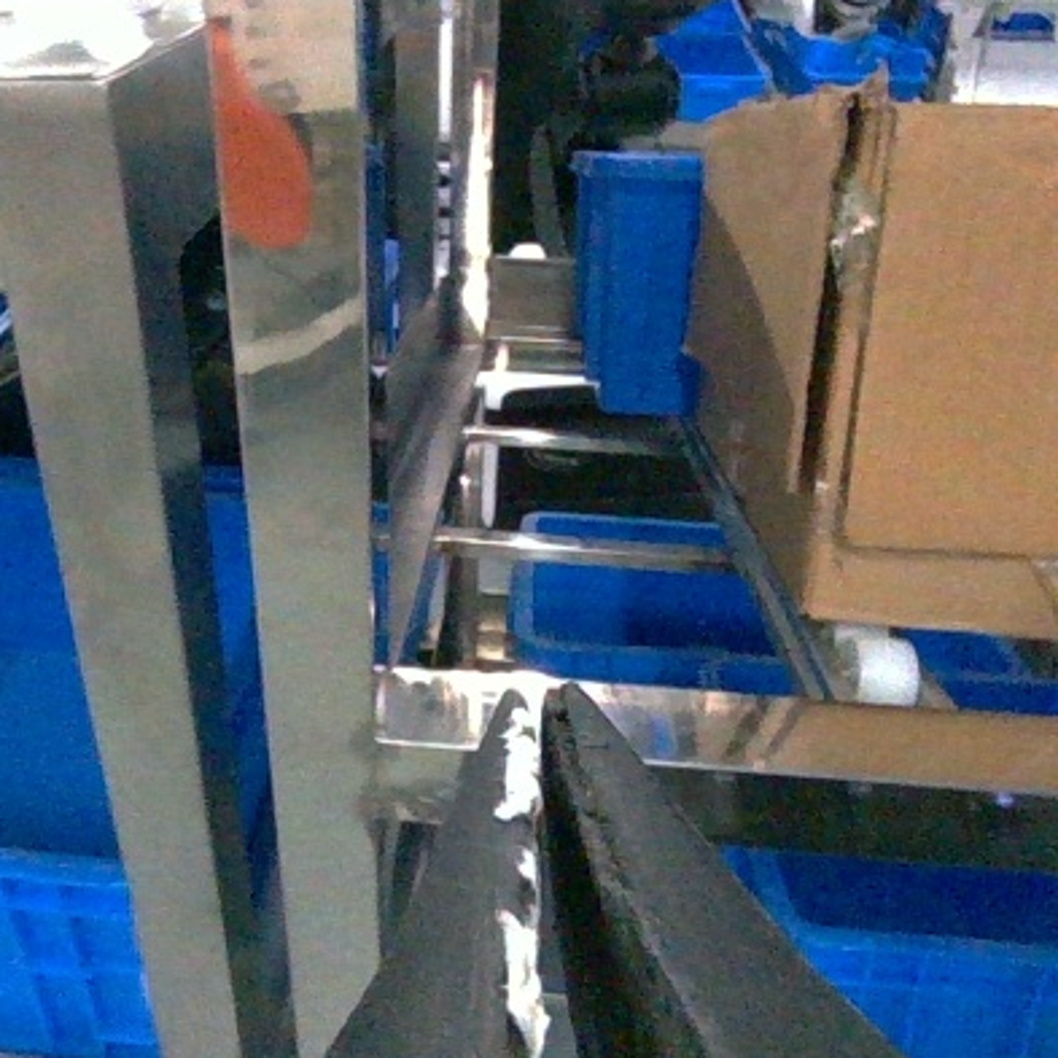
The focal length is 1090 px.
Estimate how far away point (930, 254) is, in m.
0.363
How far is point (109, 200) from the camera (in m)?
0.284
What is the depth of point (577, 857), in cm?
8.6
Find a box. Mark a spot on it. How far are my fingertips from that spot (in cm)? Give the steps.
Where the fingertips would meet: pixel (539, 725), depth ≈ 10.0 cm
Box: pixel (983, 337), depth ≈ 37.0 cm
Forward = object depth - fingertip depth = 37.0 - 10.0 = 27.0 cm
Right of the fingertips ≈ 17.5 cm
Down from the fingertips ≈ -7.1 cm
Distance = sqrt(forward^2 + right^2 + down^2) = sqrt(27.0^2 + 17.5^2 + (-7.1)^2) = 32.9 cm
